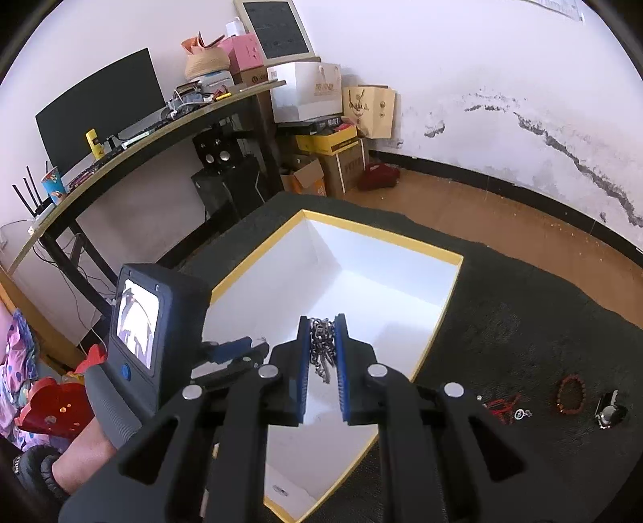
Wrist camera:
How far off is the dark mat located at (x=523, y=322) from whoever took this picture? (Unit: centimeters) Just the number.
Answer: 26.8
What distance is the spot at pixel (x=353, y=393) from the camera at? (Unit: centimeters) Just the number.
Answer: 7.2
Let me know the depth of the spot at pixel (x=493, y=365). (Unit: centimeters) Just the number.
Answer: 24.4
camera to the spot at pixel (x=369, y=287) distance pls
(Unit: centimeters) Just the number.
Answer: 37.2
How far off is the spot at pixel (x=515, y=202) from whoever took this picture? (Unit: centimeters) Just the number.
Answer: 111.5
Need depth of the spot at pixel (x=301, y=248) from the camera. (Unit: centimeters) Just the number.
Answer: 39.0
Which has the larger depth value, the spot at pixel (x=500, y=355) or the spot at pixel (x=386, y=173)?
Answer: spot at pixel (x=386, y=173)
